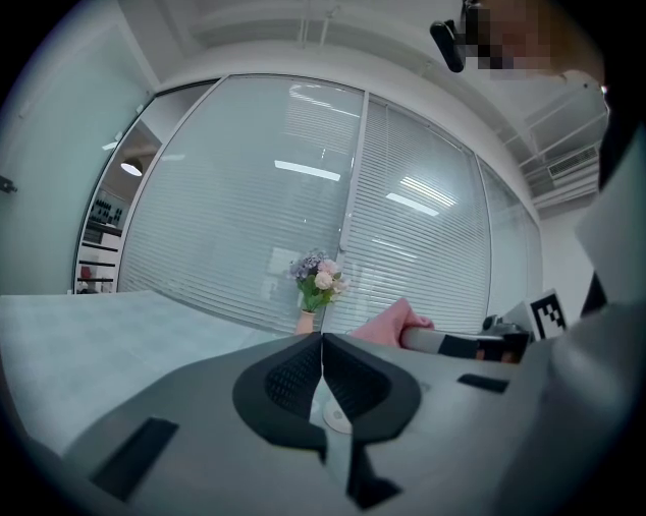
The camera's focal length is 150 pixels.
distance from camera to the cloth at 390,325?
0.152m
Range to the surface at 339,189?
0.654m
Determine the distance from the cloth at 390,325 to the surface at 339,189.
0.630m
